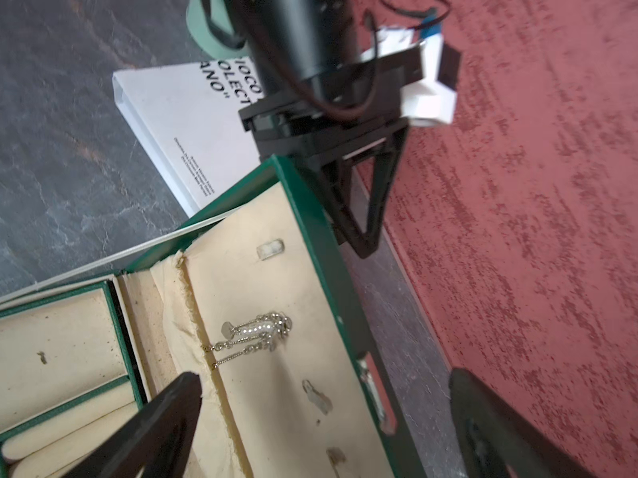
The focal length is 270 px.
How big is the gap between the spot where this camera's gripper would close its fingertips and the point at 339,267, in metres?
0.056

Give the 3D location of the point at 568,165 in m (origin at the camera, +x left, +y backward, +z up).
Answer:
(-0.285, -0.303, 0.078)

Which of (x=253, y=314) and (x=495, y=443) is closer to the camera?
(x=495, y=443)

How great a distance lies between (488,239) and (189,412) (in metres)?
0.425

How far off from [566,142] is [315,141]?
0.337 m

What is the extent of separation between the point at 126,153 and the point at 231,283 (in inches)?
8.04

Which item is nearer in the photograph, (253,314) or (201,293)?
(253,314)

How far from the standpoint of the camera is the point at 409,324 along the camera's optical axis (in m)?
0.457

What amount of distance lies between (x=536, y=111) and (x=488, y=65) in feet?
0.250

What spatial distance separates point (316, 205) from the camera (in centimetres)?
14.3

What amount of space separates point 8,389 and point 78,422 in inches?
1.68

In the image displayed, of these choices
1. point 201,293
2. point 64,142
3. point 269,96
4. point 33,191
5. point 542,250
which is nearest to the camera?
point 269,96

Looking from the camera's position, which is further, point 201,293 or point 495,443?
point 201,293

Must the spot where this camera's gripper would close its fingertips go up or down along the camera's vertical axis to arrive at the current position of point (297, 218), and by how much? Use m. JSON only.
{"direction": "up", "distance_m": 0.058}

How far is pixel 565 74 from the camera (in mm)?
277

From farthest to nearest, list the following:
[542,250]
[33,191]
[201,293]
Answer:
[542,250], [33,191], [201,293]

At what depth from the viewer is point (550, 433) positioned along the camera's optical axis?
0.436 meters

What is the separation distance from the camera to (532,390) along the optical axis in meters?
0.430

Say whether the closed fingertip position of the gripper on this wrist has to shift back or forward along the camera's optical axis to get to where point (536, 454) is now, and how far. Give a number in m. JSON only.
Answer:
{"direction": "back", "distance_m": 0.034}

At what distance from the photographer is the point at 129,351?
19.8 centimetres

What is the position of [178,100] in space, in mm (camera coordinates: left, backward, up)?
(148, -280, 136)

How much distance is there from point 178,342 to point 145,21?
1.193 ft

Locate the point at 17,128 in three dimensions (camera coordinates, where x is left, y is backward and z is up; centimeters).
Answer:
(26.6, -23.5, 9.0)

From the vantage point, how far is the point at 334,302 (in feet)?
0.406

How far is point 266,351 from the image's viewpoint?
172mm

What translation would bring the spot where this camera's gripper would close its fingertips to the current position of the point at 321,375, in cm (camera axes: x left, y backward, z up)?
(0.0, -5.6, -2.2)

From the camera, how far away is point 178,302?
200 millimetres
